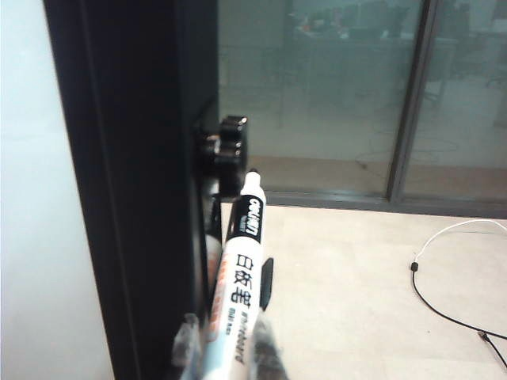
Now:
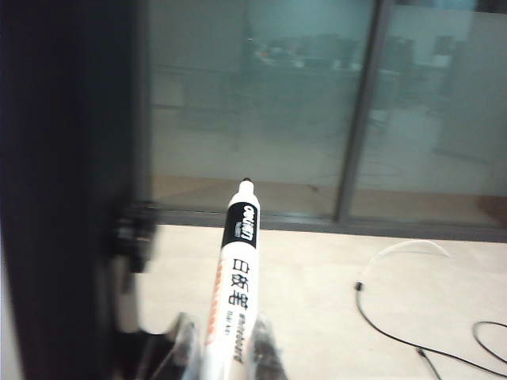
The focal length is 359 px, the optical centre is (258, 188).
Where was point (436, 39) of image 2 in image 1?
out of view
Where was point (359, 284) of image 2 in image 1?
[414, 264]
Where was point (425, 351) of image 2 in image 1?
[488, 336]
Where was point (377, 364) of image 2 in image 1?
[436, 346]
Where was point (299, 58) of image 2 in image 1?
[344, 30]
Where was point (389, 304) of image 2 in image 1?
[447, 285]
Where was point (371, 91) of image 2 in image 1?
[425, 59]
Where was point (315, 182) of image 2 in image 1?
[364, 160]
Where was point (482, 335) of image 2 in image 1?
out of view
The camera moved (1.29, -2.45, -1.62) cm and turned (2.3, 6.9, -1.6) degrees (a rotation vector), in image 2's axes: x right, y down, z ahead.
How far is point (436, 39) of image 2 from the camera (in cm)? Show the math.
Same point in image 1: out of view, so can't triangulate
Depth by eye ≈ 162.4 cm
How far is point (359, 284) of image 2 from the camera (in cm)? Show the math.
Same point in image 1: (414, 264)
Lens distortion: small
With the camera's turn undone = (414, 264) rotated by (-2.3, -6.9, 1.6) degrees = (364, 279)
Shift in x = 364 - 359 = 5 px, too small to triangulate
Depth by eye ≈ 160.5 cm
